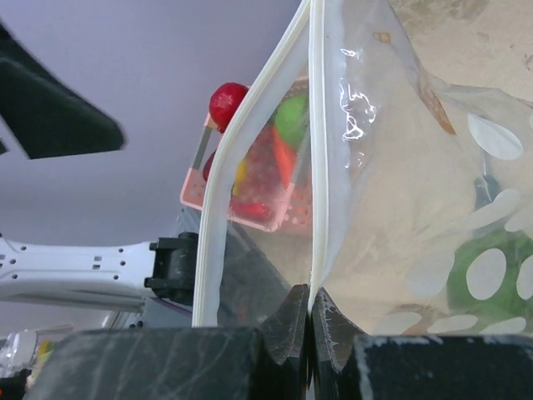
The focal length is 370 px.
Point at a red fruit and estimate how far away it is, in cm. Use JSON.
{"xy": [228, 97], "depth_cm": 54.6}
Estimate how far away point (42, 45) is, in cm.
54.0
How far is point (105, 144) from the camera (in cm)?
19.1
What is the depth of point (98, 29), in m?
0.568
